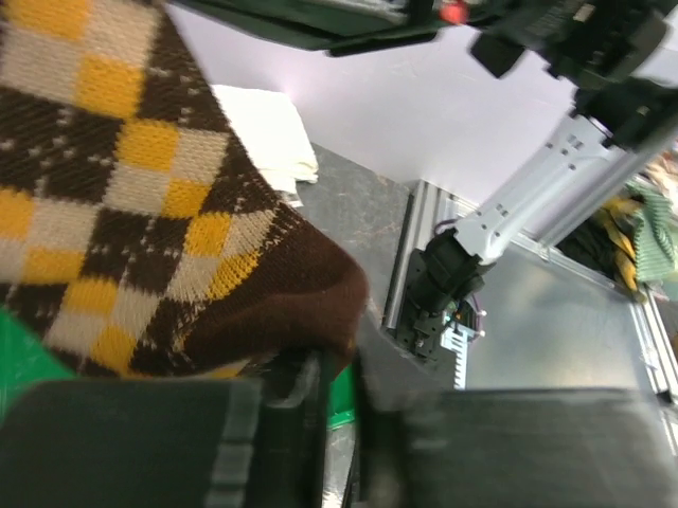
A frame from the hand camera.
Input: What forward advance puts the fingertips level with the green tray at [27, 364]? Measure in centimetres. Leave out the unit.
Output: 9.4
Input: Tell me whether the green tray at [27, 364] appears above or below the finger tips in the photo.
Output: below
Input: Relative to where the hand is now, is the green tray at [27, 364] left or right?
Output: left
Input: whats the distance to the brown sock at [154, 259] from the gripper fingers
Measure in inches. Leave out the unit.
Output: 2.5
